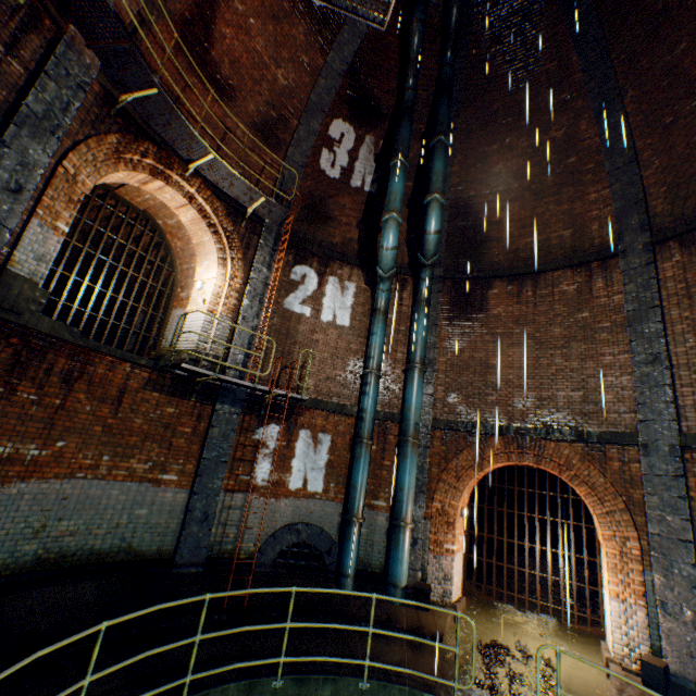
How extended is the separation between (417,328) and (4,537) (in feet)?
32.9

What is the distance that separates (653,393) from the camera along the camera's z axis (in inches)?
307

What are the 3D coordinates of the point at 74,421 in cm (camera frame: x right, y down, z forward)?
(-525, 141, 668)

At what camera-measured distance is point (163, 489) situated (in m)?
7.89

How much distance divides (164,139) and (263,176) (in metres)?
3.06

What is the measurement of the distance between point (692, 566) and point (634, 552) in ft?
2.92

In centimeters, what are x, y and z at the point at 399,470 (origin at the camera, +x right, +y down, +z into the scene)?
(141, 334, 951)

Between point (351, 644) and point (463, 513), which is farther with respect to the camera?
point (463, 513)

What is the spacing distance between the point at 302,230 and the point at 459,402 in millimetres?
7372

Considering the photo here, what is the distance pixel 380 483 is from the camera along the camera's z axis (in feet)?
32.5

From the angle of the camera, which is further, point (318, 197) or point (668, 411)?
point (318, 197)

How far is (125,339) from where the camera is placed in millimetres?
10148

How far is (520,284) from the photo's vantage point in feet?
35.7

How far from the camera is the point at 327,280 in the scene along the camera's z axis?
11.4 meters

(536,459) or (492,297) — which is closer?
(536,459)

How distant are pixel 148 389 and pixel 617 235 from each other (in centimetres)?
1260

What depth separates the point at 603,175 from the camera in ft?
32.9

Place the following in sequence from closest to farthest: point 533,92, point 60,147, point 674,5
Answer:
point 60,147 < point 674,5 < point 533,92

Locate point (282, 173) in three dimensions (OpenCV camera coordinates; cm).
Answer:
(-206, -547, 1091)

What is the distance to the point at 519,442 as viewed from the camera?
366 inches

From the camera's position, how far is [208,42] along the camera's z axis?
884 cm

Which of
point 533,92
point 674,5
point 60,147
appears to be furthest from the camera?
point 533,92

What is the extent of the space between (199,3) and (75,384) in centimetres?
928
